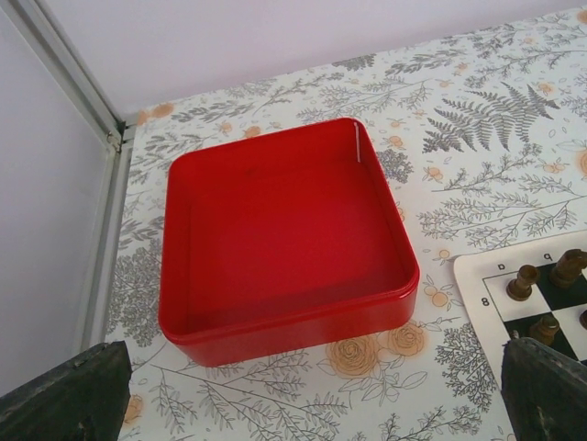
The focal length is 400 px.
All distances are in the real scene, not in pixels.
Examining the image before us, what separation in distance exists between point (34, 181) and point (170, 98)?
218 mm

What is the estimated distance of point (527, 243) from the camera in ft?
1.055

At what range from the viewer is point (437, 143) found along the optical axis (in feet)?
1.329

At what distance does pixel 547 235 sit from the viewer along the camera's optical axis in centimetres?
32.3

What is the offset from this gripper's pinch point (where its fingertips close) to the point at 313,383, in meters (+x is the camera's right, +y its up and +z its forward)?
(0.010, -0.084, 0.193)

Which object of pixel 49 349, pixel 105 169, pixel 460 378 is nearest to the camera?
pixel 460 378

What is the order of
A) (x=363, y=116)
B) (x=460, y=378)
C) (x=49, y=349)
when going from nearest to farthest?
(x=460, y=378) < (x=49, y=349) < (x=363, y=116)

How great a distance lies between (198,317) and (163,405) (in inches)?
2.74

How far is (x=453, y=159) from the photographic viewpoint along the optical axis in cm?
38.9

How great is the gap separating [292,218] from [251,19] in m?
0.267

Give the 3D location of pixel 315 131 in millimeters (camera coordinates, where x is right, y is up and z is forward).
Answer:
(21, 82, 369)

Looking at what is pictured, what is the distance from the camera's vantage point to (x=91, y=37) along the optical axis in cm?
47.0

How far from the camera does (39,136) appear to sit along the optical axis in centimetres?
41.7

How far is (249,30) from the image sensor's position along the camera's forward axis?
48.9 cm

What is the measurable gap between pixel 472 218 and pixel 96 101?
0.470 m

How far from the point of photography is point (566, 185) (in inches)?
13.72

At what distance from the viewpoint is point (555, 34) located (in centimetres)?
47.9

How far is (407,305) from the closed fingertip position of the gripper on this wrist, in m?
0.199

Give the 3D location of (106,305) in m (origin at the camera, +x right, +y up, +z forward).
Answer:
(-0.174, -0.079, 0.376)

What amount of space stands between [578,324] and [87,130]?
1.834 feet

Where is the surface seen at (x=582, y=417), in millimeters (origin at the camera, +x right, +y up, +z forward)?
(50, -34, 67)

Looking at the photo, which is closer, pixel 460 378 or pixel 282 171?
pixel 460 378

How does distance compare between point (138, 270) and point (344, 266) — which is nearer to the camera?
point (344, 266)

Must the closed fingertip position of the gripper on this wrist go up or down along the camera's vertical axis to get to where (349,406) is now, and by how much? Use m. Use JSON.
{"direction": "down", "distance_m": 0.095}

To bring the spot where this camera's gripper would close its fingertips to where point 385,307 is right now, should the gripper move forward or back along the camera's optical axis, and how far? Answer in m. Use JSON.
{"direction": "forward", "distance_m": 0.171}

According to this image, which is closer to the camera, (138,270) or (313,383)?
(313,383)

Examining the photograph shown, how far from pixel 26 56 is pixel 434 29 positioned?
0.485 meters
